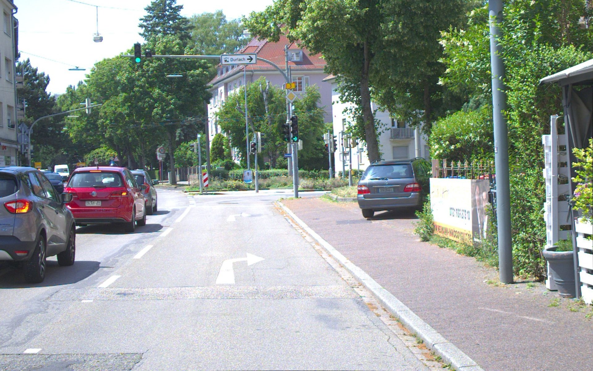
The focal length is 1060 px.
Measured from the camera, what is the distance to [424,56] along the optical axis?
121 ft

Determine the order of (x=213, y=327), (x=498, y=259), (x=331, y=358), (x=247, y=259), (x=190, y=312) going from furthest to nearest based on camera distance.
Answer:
1. (x=247, y=259)
2. (x=498, y=259)
3. (x=190, y=312)
4. (x=213, y=327)
5. (x=331, y=358)

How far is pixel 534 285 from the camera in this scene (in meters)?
12.3

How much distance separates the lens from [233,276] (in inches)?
591

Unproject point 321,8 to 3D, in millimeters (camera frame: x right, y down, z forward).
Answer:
(877, -5631, 34652)

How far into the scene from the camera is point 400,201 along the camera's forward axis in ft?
87.2

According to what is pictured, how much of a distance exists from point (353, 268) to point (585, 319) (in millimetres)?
6551

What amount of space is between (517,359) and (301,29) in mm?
30753

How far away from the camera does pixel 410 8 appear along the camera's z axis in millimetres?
35475

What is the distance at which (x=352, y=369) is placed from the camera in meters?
8.06

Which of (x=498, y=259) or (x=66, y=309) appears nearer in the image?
(x=66, y=309)

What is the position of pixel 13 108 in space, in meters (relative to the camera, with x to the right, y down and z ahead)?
(-17.12, -4.44, 64.55)

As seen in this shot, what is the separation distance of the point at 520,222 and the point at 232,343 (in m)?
4.65

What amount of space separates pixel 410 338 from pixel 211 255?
30.8 ft

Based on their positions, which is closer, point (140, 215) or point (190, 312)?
point (190, 312)

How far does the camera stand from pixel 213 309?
1150cm

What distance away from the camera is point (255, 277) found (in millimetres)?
14854

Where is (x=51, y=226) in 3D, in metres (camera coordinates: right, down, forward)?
(-3.20, 0.59, 13.90)

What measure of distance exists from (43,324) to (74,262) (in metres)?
5.98

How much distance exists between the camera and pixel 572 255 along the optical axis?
10.6 metres

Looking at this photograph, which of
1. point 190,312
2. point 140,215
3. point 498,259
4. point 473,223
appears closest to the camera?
point 190,312

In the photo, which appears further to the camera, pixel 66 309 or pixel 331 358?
pixel 66 309

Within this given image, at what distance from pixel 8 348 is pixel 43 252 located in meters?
4.70
